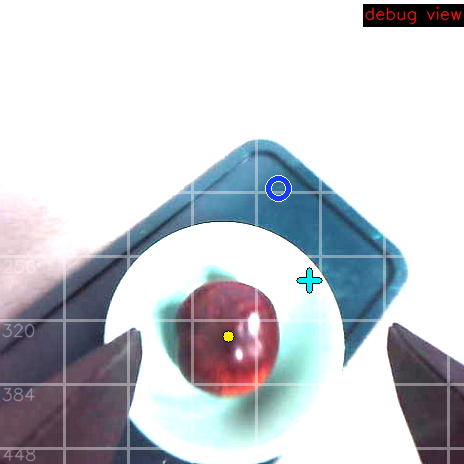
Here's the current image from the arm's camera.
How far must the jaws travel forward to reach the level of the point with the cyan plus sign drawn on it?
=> 5.0 inches
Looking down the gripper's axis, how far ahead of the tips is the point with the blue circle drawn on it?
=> 8.7 inches
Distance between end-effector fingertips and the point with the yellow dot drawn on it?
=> 4.4 inches
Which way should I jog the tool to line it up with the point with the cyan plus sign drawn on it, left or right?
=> right
